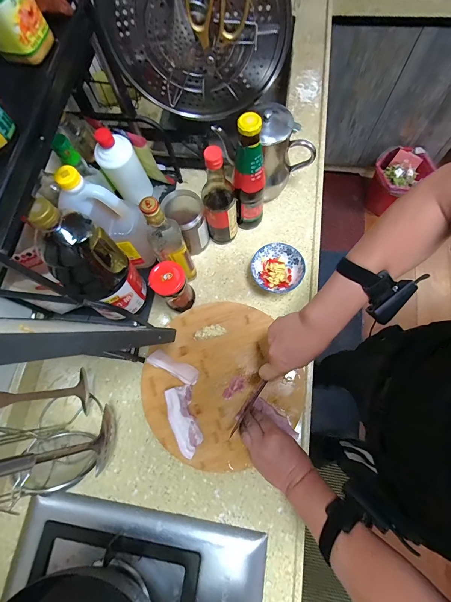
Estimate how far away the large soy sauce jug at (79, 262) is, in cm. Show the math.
Opposite edges: (33, 203), (137, 312)
Real span ≈ 24.7 cm
Apparent span = √((137 - 33)² + (312 - 203)²) = 151 px
Focal length ≈ 290 px
Depth = focal length · real span / apparent span = 290 · 24.7 / 151 = 47.4 cm
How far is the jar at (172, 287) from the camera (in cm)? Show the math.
Opposite edges: (153, 267), (192, 306)
Real span ≈ 11.0 cm
Apparent span = √((192 - 153)² + (306 - 267)²) = 55 px
Depth = focal length · real span / apparent span = 290 · 11.0 / 55 = 58.0 cm
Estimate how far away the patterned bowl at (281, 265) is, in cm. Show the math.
Opposite edges: (250, 268), (305, 268)
Real span ≈ 12.0 cm
Apparent span = 305 - 250 = 55 px
Depth = focal length · real span / apparent span = 290 · 12.0 / 55 = 63.3 cm
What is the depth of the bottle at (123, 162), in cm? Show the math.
Opposite edges: (96, 129), (145, 197)
Real span ≈ 17.7 cm
Apparent span = √((145 - 96)² + (197 - 129)²) = 84 px
Depth = focal length · real span / apparent span = 290 · 17.7 / 84 = 61.1 cm
